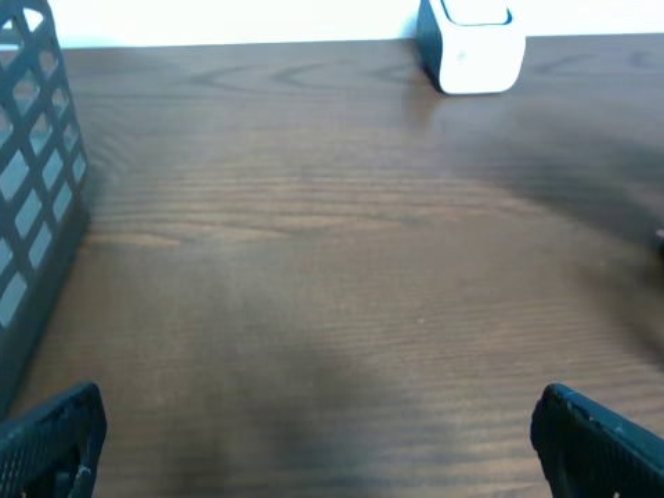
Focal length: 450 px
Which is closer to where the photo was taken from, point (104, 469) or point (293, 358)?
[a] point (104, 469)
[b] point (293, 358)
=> [a] point (104, 469)
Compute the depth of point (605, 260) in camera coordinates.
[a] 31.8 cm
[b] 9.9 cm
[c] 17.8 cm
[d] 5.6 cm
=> [a] 31.8 cm
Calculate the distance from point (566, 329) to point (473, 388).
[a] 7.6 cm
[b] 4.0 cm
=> [a] 7.6 cm
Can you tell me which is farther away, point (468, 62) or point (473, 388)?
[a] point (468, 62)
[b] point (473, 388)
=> [a] point (468, 62)
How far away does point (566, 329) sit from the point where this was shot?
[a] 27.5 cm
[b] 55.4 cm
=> [a] 27.5 cm
